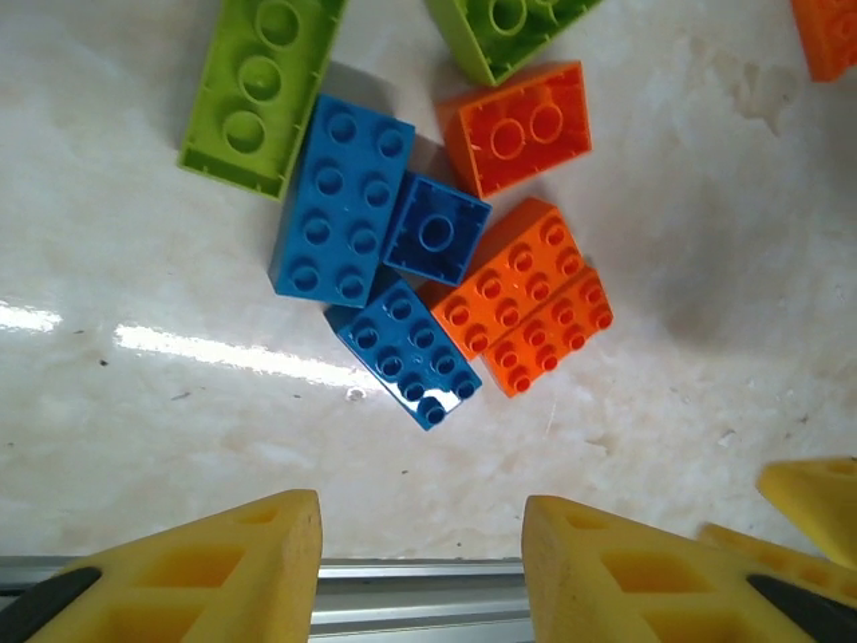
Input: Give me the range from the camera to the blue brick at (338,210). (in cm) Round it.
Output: 17 centimetres
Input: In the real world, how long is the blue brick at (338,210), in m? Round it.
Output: 0.06 metres
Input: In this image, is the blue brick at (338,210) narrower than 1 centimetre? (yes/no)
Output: no
